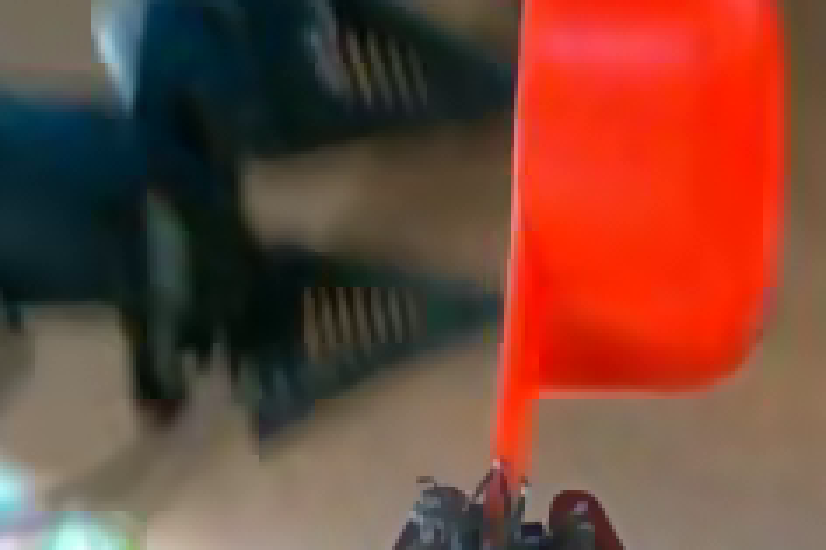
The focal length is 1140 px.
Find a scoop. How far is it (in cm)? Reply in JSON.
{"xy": [652, 75], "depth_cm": 11.0}
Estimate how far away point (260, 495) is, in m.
0.758
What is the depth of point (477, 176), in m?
0.792
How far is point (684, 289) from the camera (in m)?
0.110
